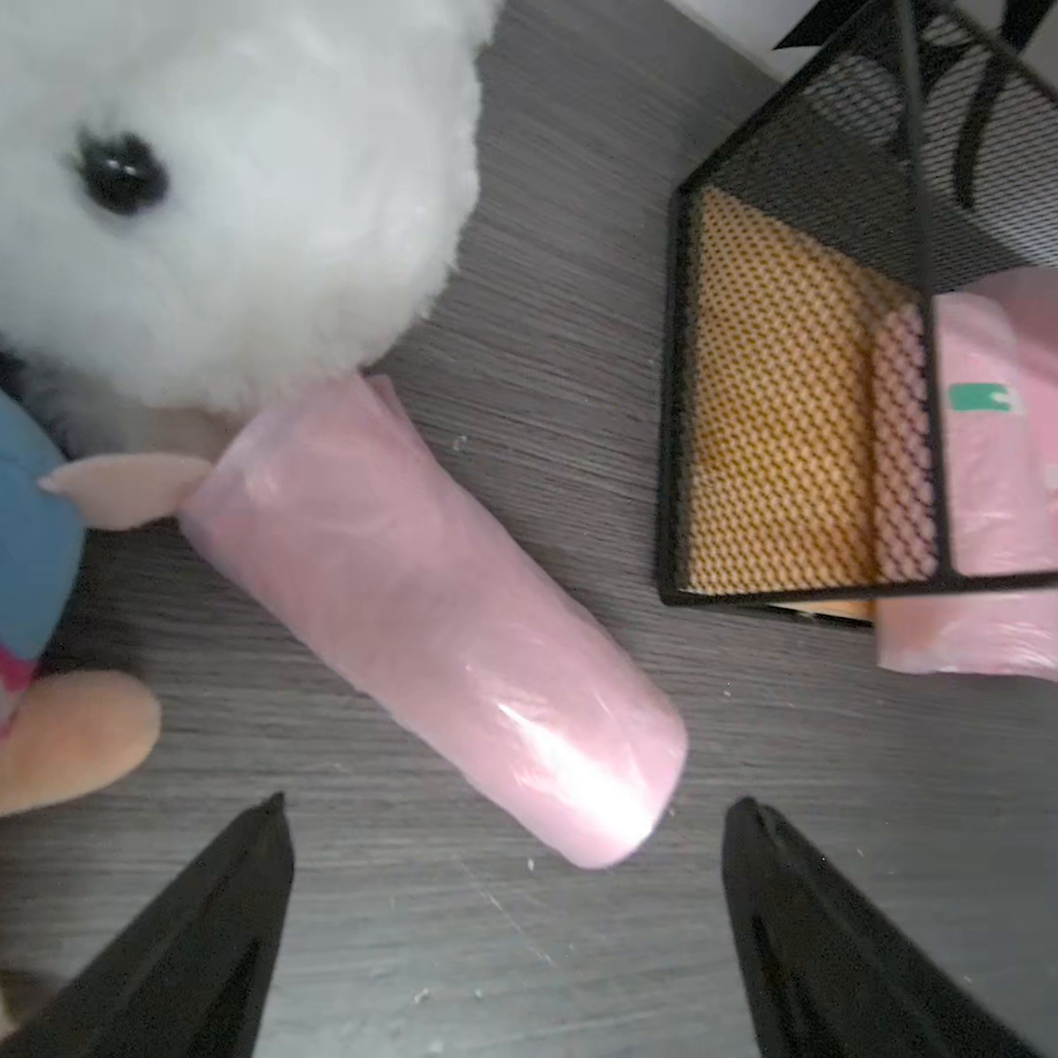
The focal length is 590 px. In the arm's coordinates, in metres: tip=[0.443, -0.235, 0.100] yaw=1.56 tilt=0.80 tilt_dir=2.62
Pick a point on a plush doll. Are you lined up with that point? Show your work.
Plush doll: pixel (166, 189)
Spot straight below the gripper: (370, 762)
Error right in the picture ≈ -0.056 m
Error up in the picture ≈ 0.091 m
Picture right, in the arm's axes = (cos(yaw), sin(yaw)) = (cos(1.56), sin(1.56)) = (0.011, 1.000)
Picture up, in the arm's axes = (-sin(yaw), cos(yaw)) = (-1.000, 0.011)
Move = error right · picture right + error up · picture up = -0.056 · (0.011, 1.000) + 0.091 · (-1.000, 0.011) = (-0.092, -0.055) m
Goal = tip + move = (0.443, -0.235) + (-0.092, -0.055) = (0.351, -0.290) m
Distance to move = √((-0.092)² + (-0.055)²) = 0.107 m
Lined up (within 0.02 m)? 0.107 ≥ 0.02, so no
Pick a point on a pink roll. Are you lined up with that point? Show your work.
Pink roll: pixel (331, 516)
Spot straight below the gripper: (370, 762)
Error right in the picture ≈ -0.024 m
Error up in the picture ≈ 0.053 m
Picture right, in the arm's axes = (cos(yaw), sin(yaw)) = (cos(1.56), sin(1.56)) = (0.011, 1.000)
Picture up, in the arm's axes = (-sin(yaw), cos(yaw)) = (-1.000, 0.011)
Move = error right · picture right + error up · picture up = -0.024 · (0.011, 1.000) + 0.053 · (-1.000, 0.011) = (-0.053, -0.023) m
Goal = tip + move = (0.443, -0.235) + (-0.053, -0.023) = (0.390, -0.258) m
Distance to move = √((-0.053)² + (-0.023)²) = 0.058 m
Lined up (within 0.02 m)? 0.058 ≥ 0.02, so no
